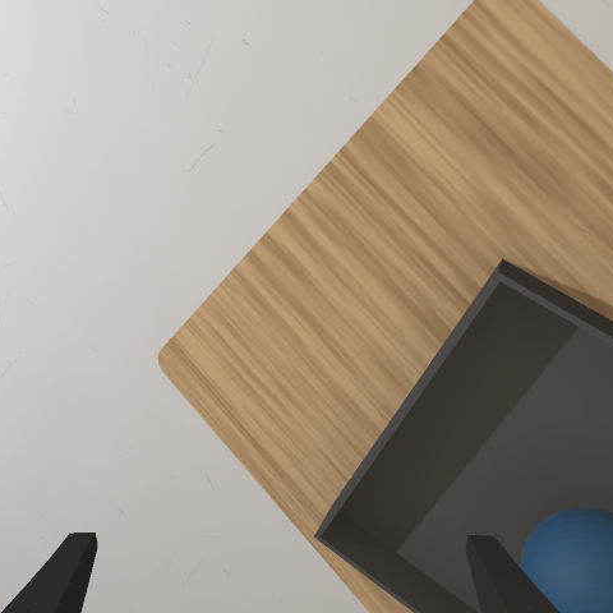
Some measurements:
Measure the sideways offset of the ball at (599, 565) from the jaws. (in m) Right: 0.120 metres
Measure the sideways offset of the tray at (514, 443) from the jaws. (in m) Right: 0.108 metres
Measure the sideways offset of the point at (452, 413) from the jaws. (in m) Right: 0.082 metres
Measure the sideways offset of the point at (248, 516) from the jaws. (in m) Left: 0.019 metres
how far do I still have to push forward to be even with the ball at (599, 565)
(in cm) Approximately 4.2 centimetres
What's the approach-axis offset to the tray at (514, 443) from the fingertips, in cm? Approximately 10.1 centimetres
